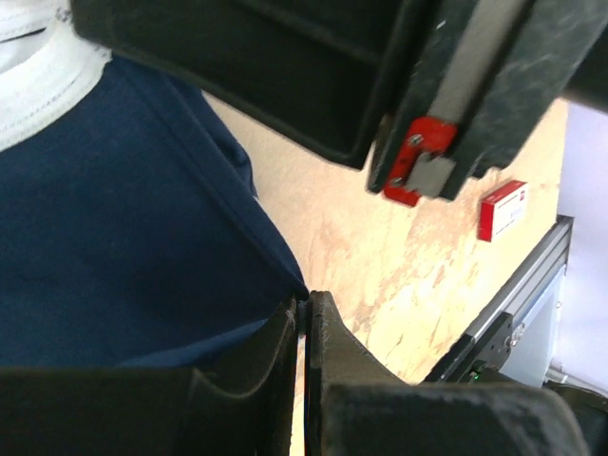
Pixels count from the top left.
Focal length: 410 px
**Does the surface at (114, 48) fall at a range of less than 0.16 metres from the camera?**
Yes

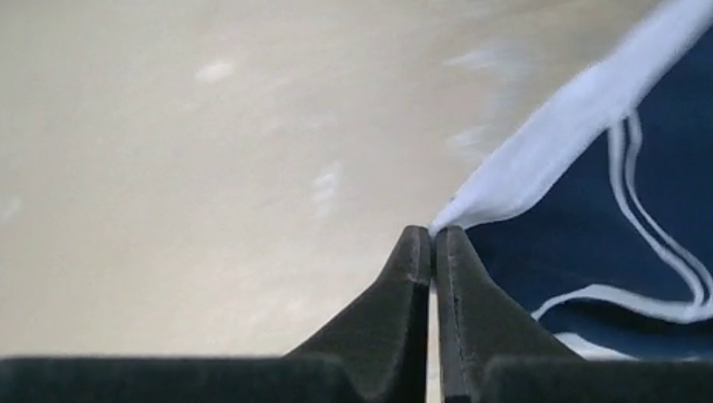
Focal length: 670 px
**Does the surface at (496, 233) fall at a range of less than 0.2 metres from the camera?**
No

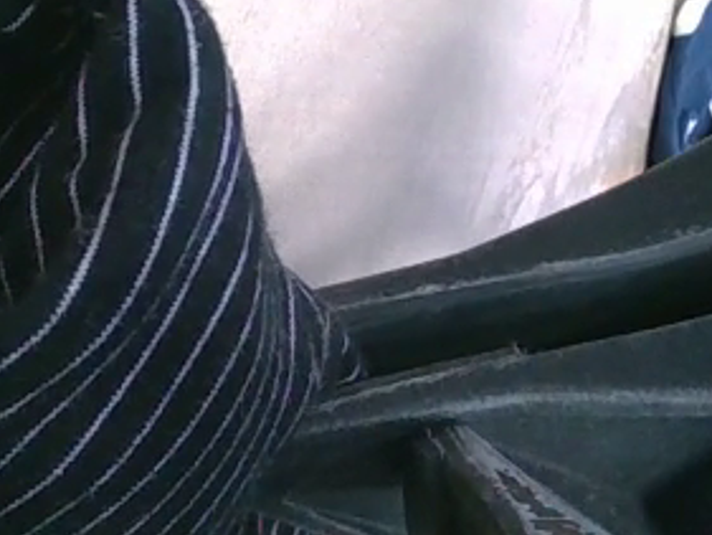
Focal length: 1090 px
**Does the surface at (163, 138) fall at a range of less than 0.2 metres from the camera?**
Yes

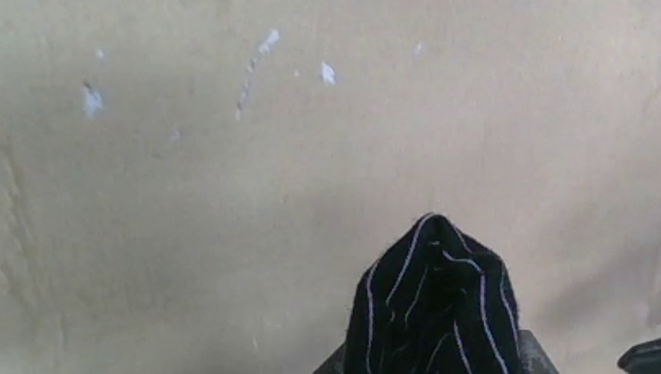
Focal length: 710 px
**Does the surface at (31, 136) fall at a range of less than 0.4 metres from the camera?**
Yes

